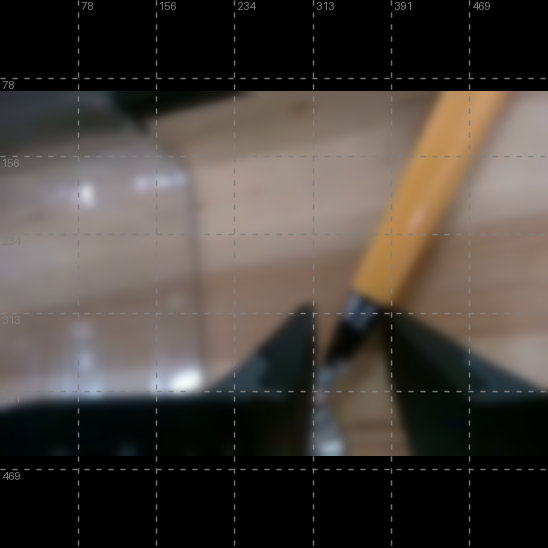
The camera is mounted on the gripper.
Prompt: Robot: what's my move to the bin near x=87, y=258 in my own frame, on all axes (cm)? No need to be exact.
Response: 11 centimetres left, then 1 centimetre up, then 4 centimetres forward

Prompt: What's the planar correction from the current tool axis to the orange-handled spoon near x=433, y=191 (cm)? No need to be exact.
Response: 2 centimetres right, then 4 centimetres up

